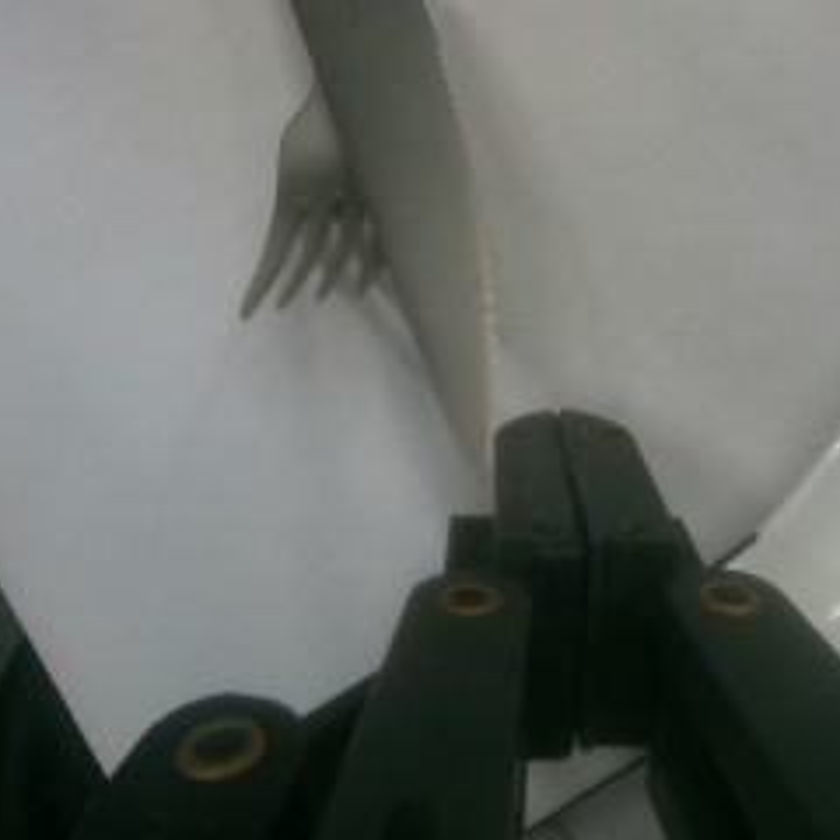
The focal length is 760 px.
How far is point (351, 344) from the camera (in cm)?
12.6
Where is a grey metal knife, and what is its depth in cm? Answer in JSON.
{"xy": [369, 36], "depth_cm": 12.2}
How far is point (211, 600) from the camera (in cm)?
11.6
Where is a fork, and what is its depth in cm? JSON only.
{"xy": [316, 201], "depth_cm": 12.8}
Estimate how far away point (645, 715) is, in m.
0.075
